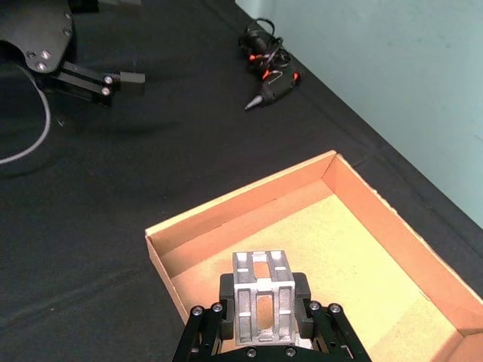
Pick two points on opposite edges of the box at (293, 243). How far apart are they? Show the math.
Actual size: about 23.8 cm
Endpoints: (172, 218), (460, 279)
Size in pixels = sqrt((460 - 172)^2 + (279 - 218)^2) = 294 px
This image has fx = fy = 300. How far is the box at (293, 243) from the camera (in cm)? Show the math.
Depth = focal length * actual size / size in pixels = 300 * 23.8 / 294 = 24.3 cm
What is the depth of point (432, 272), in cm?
25.7
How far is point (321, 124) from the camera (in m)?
0.390
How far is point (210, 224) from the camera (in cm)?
25.7
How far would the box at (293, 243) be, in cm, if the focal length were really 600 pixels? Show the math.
Depth = focal length * actual size / size in pixels = 600 * 23.8 / 294 = 48.6 cm
